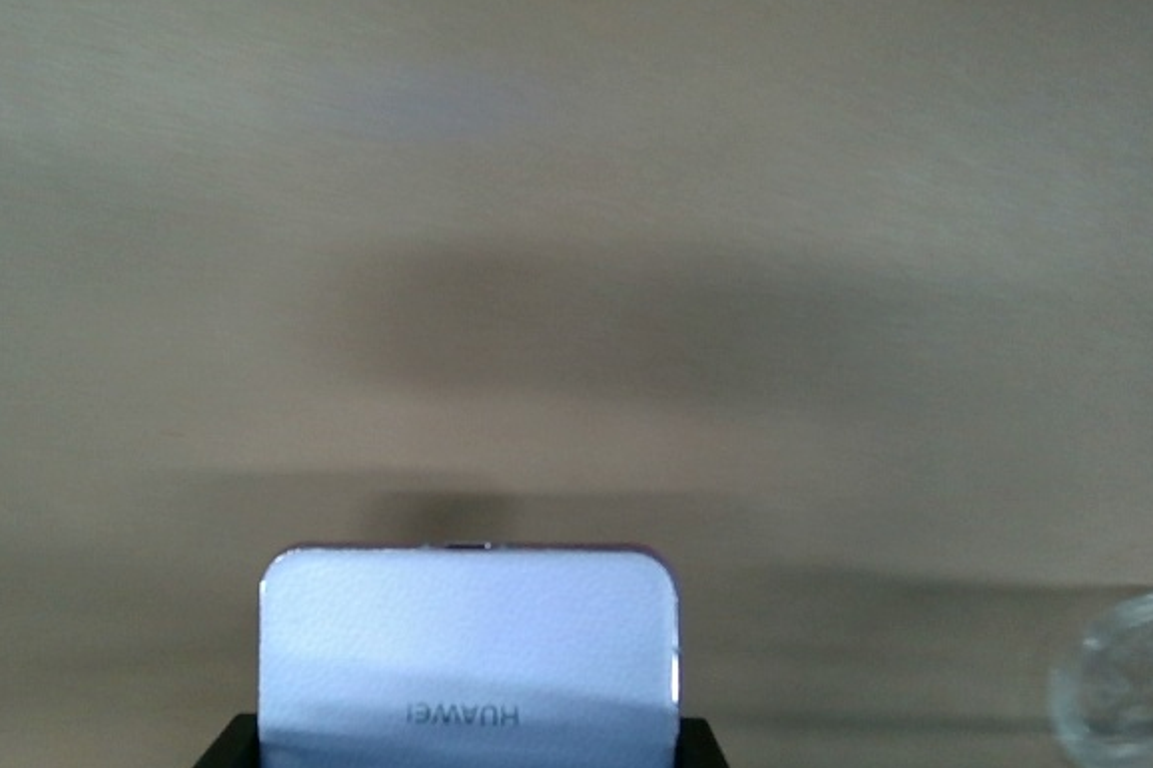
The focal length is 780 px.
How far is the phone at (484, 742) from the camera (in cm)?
13.7
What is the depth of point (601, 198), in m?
0.174
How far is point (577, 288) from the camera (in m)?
0.180
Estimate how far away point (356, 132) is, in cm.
16.6
